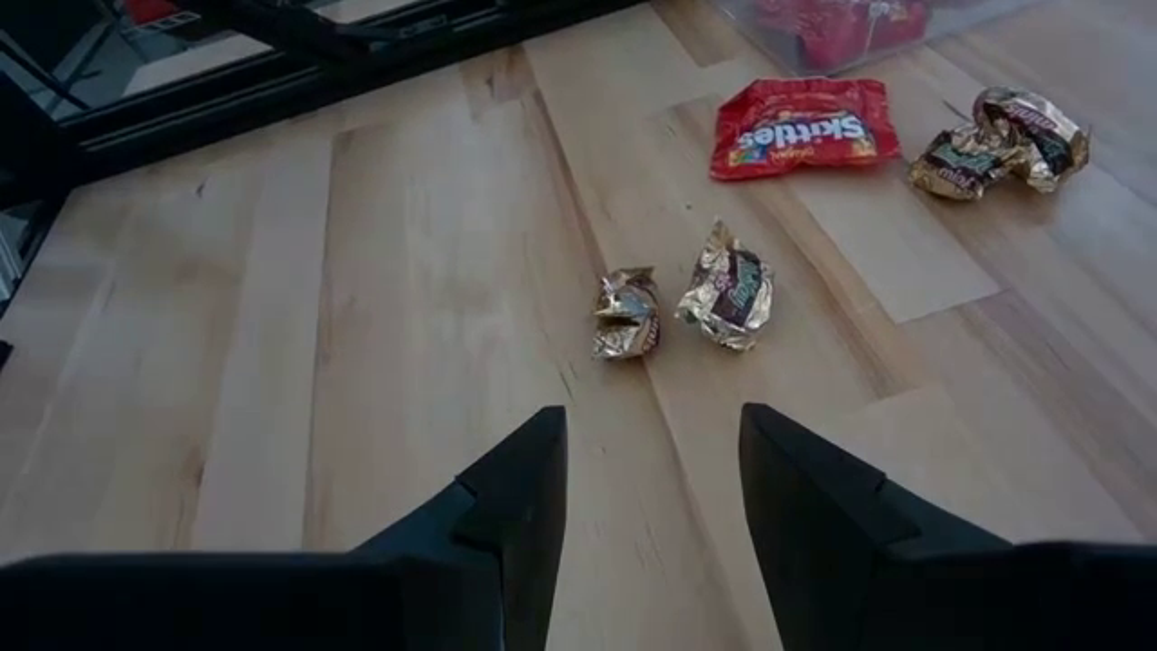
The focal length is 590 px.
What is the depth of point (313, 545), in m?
0.209
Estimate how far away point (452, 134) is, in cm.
35.5
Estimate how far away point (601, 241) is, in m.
0.274
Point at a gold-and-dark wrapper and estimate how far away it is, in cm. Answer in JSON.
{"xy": [725, 304], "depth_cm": 21.6}
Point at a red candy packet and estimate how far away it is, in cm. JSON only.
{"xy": [792, 123], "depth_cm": 28.0}
